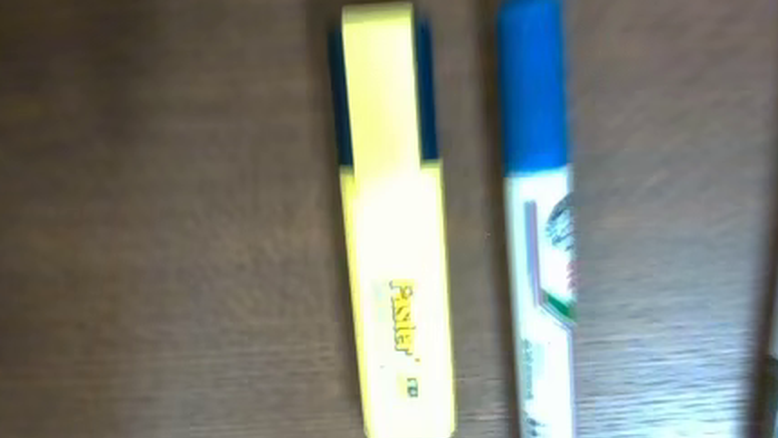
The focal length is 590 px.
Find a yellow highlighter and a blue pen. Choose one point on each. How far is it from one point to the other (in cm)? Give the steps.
Yellow highlighter: pixel (379, 44), depth ≈ 13.0 cm
Blue pen: pixel (532, 76), depth ≈ 13.4 cm
Offset across the image ≈ 3.5 cm
Depth offset = 13.4 - 13.0 = 0.4 cm
Straight-line distance = sqrt(offset across the image^2 + depth offset^2) = sqrt(3.5^2 + 0.4^2) = 3.5 cm
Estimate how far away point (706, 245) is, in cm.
16.1
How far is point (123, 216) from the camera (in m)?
0.16
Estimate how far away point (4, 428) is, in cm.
18.2
